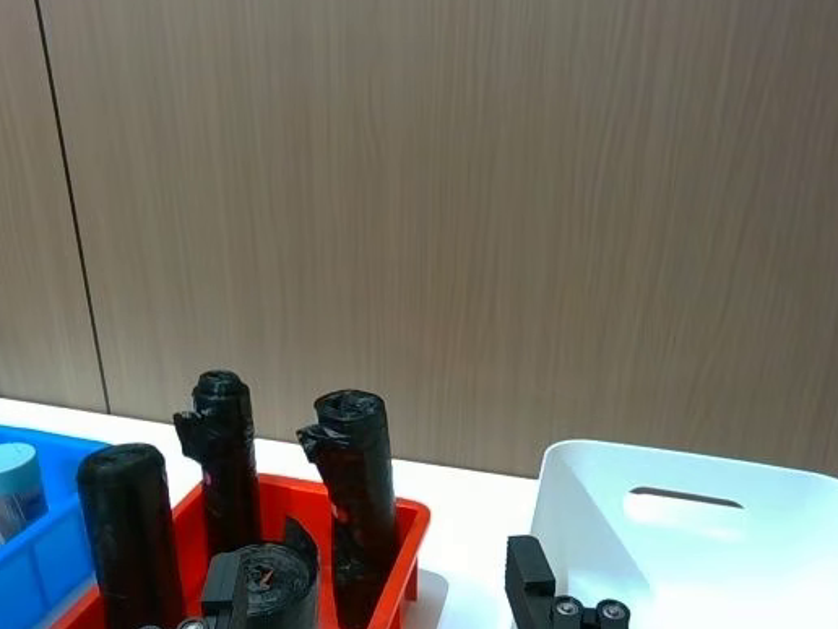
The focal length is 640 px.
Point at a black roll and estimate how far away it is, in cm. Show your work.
Location: (124, 488)
Edge pixels: (99, 582), (177, 569)
Size in pixels = √((177 − 99)² + (582 − 569)²) = 79 px
Actual size ≈ 4.1 cm
Depth = focal length × actual size / size in pixels = 640 × 4.1 / 79 = 33.2 cm
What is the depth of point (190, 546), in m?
0.462
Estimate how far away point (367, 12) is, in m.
0.525
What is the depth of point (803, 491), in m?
0.408
